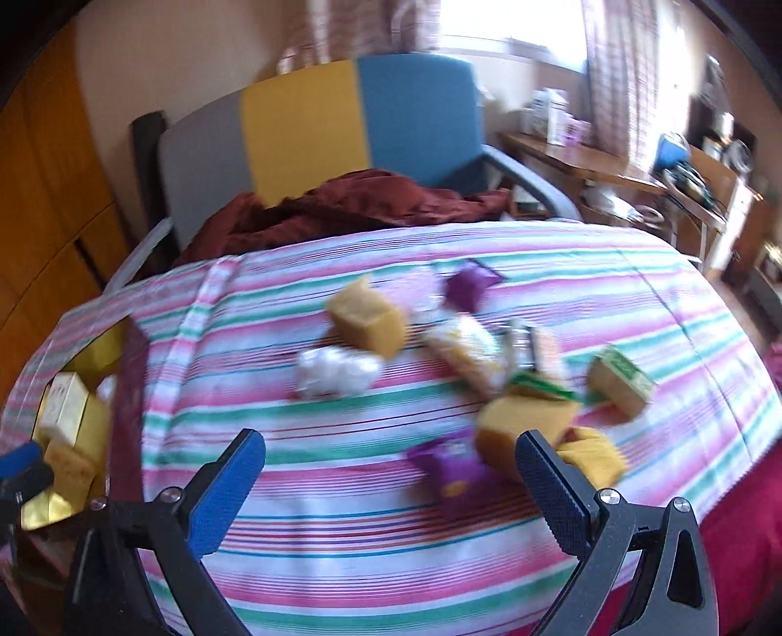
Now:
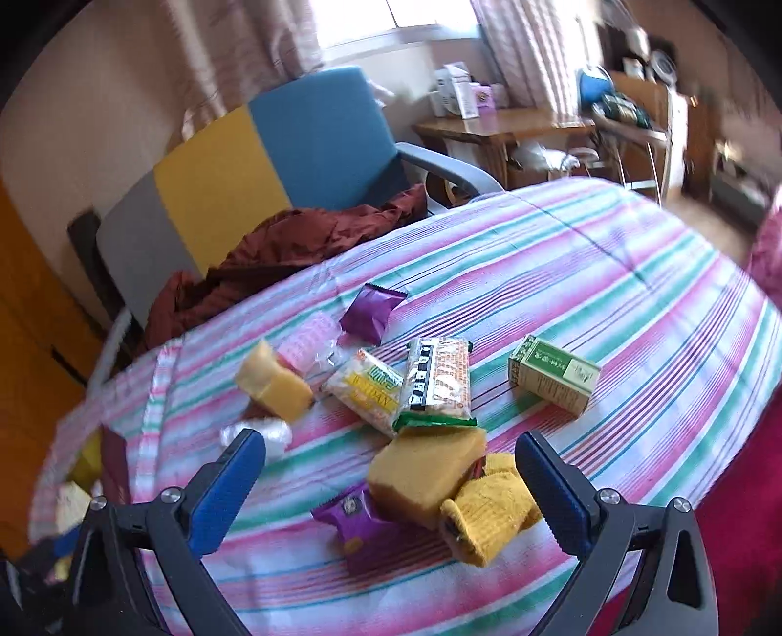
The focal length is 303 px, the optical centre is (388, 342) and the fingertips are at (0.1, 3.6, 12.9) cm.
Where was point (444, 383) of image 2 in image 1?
[548, 358]
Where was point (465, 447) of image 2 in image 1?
[568, 414]
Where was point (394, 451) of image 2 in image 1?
[507, 404]
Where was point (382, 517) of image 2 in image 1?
[488, 464]
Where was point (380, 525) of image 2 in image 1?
[486, 472]
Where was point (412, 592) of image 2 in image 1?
[488, 547]
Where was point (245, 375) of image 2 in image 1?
[343, 302]
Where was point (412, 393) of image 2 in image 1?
[526, 358]
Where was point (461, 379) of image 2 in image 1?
[556, 361]
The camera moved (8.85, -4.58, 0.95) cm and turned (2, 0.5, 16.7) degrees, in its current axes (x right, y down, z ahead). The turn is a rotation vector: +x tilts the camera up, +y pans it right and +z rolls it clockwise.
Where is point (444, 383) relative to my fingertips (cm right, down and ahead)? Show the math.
Match in image 1: (548, 358)
Lens distortion: too large to triangulate
Estimated depth ~ 21.1 cm
Right of the camera = (x - centre x) * depth / focal length = (444 - 388) * 21.1 / 303 = 3.9 cm
Down from the camera = (y - centre y) * depth / focal length = (383 - 342) * 21.1 / 303 = 2.9 cm
Offset = (right, down, depth) - fingertips = (3.9, 2.9, 21.1) - (0.1, 3.6, 12.9) = (3.8, -0.7, 8.2) cm
Between the fingers? no
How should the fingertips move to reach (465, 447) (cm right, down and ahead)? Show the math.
Match in image 1: (568, 414)
Lens distortion: too large to triangulate
Estimated depth ~ 17.3 cm
Right of the camera ~ 4.7 cm
Down from the camera ~ 6.4 cm
Offset = (right, down, depth) - fingertips = (4.7, 6.4, 17.3) - (0.1, 3.6, 12.9) = (4.6, 2.8, 4.4) cm
Between the fingers? no
